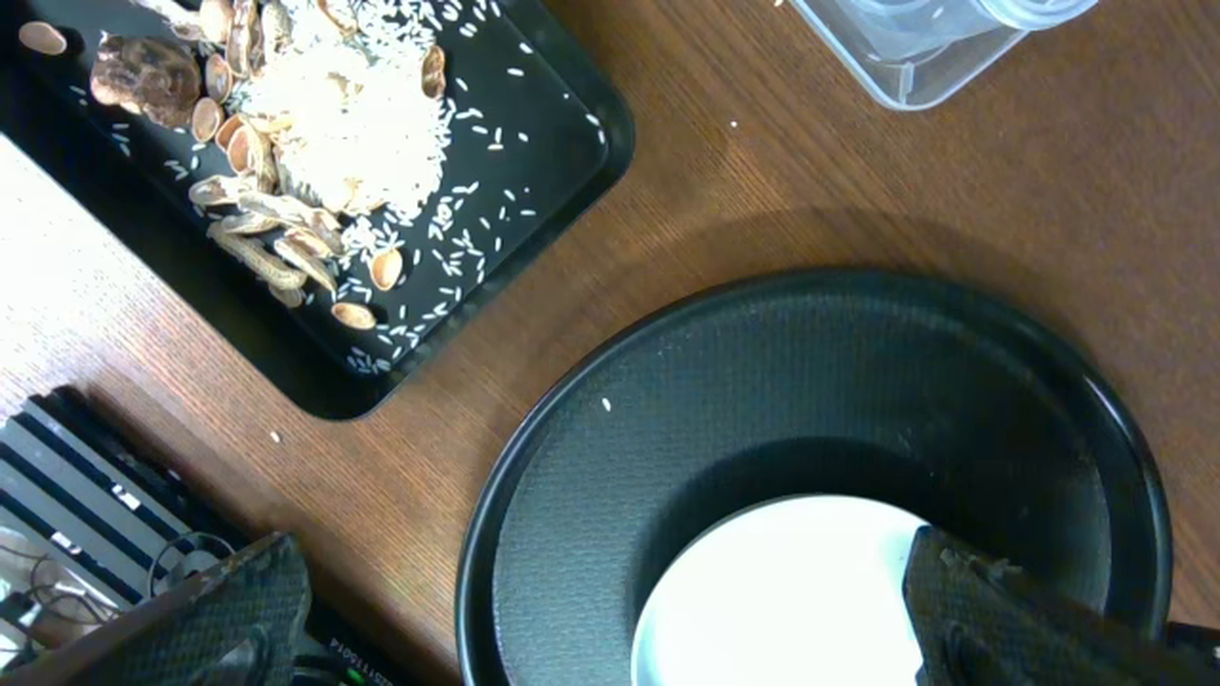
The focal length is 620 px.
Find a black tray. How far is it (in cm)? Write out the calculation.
Pixel: (862, 383)
Edges: (482, 499), (1142, 439)
Size in pixels = sqrt((1142 - 482)^2 + (499 - 439)^2) = 663 px
True size ≈ 33.1 cm
Distance = focal length * true size / size in pixels = 620 * 33.1 / 663 = 31.0 cm
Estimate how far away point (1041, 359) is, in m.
0.302
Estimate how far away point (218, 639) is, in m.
0.074
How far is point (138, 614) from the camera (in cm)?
6.8
